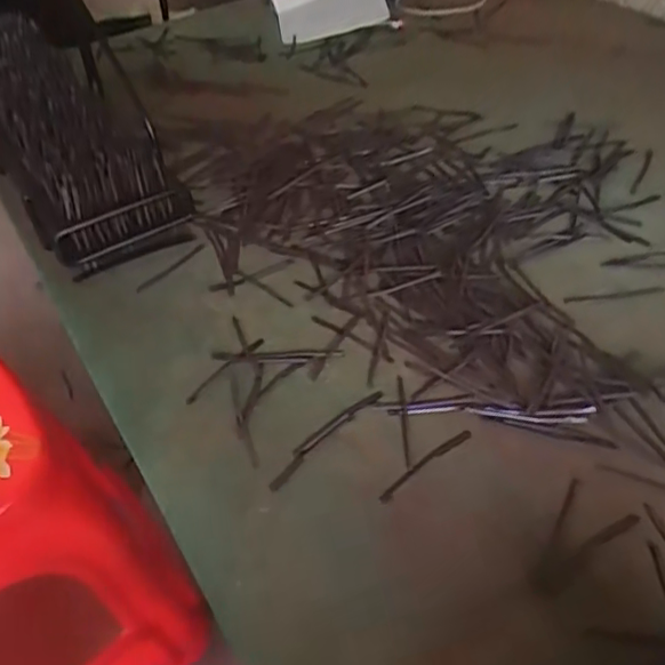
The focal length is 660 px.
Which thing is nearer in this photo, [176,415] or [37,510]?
[176,415]

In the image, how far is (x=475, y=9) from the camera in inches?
42.30

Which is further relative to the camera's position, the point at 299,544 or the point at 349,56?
the point at 349,56

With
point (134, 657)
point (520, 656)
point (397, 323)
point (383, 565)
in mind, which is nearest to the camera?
point (520, 656)

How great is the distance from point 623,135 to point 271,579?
0.677m

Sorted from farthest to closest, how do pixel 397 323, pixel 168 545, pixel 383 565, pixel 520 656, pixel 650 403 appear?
pixel 168 545 > pixel 397 323 > pixel 650 403 > pixel 383 565 > pixel 520 656

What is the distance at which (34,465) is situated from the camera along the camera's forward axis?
774mm

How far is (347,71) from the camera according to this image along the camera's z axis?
3.077 feet

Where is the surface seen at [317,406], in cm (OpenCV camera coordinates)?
(-1.3, 6.4, 57.7)

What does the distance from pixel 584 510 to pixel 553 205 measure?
380mm

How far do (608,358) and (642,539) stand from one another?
0.567 ft

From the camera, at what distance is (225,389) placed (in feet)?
1.971

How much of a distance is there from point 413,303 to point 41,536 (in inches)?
20.48

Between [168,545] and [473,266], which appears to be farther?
[168,545]

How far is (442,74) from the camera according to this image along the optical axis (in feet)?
3.387

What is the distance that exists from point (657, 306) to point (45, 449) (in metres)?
0.690

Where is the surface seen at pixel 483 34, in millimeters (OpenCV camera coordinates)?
(248, -488, 1089)

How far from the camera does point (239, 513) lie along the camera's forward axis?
1.692ft

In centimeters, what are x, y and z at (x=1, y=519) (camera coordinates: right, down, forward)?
(-36.7, 20.7, 73.7)

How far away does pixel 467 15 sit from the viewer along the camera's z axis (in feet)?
3.468

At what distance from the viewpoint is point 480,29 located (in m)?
1.082

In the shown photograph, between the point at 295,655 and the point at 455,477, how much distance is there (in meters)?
0.178

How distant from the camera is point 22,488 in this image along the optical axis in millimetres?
757
